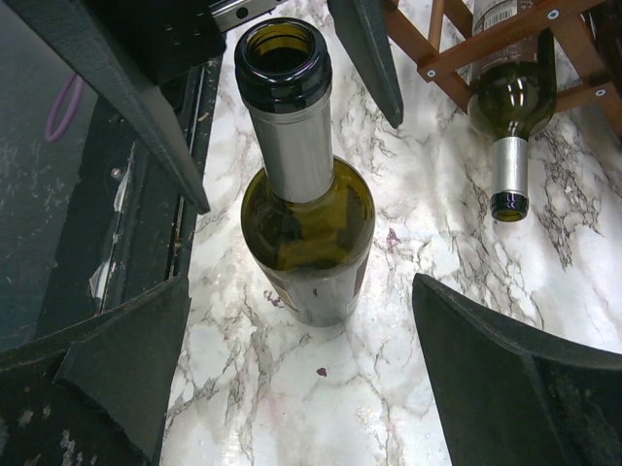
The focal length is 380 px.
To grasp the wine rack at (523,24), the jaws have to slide right.
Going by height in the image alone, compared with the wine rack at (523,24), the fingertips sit lower.
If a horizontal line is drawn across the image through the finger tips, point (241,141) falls above it.
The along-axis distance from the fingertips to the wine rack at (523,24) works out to 0.243m.
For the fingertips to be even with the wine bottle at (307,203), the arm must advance 0.034m.
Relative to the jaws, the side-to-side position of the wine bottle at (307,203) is 0.003m to the right.
